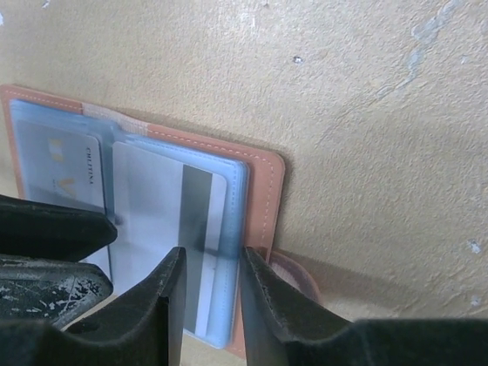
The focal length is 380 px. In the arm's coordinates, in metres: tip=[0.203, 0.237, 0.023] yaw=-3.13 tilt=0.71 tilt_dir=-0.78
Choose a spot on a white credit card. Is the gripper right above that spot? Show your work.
White credit card: pixel (169, 193)
Where the gripper would land: (218, 248)
Error right in the picture ≈ -0.024 m
Error up in the picture ≈ 0.020 m
Picture right, in the arm's axes = (cos(yaw), sin(yaw)) = (cos(-3.13), sin(-3.13)) = (-1.000, -0.012)
Picture up, in the arm's axes = (-sin(yaw), cos(yaw)) = (0.012, -1.000)
Move = error right * picture right + error up * picture up = -0.024 * (-1.000, -0.012) + 0.020 * (0.012, -1.000) = (0.024, -0.020) m
Target = tip + move = (0.203, 0.237) + (0.024, -0.020) = (0.227, 0.217) m
Distance to move = sqrt(0.024^2 + (-0.020)^2) = 0.031 m
Lined up (within 0.02 m)? 0.031 >= 0.02, so no
